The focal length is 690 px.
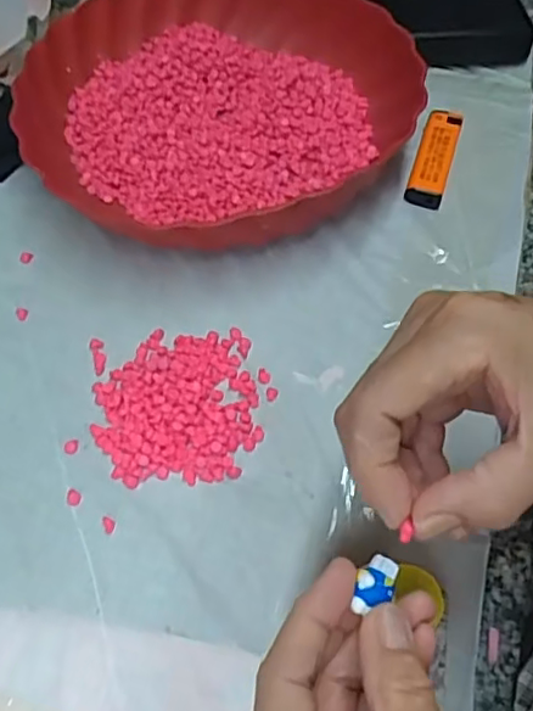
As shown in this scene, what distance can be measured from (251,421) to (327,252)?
0.407ft

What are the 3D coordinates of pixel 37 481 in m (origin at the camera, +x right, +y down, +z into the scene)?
(-0.113, 0.062, 0.338)

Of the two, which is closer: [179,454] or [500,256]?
[179,454]

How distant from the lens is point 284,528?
0.322 metres

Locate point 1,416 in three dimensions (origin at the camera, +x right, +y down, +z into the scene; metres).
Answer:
(-0.138, 0.032, 0.358)

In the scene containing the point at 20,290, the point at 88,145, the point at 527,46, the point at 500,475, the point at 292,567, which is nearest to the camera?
the point at 500,475

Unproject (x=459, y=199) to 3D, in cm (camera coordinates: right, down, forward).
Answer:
(12.1, -9.8, 43.6)

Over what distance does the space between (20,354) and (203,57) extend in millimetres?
262

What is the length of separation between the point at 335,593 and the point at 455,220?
276 millimetres

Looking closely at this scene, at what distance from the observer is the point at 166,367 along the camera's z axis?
1.200 feet

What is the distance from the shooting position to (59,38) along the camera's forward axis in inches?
18.41

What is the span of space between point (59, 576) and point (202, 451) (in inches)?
3.47

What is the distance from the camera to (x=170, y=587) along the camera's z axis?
30.6 centimetres

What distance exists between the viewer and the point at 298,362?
0.374 metres

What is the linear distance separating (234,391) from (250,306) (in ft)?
0.182

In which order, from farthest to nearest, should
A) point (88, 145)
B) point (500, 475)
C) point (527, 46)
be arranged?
1. point (527, 46)
2. point (88, 145)
3. point (500, 475)

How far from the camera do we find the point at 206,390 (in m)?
0.360

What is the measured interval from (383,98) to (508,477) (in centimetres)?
32.2

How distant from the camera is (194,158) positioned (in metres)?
0.446

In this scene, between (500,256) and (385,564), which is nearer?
(385,564)

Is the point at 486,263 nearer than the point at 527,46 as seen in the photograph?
Yes

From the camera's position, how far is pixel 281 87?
0.468m

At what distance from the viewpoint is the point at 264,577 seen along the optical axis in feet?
1.010
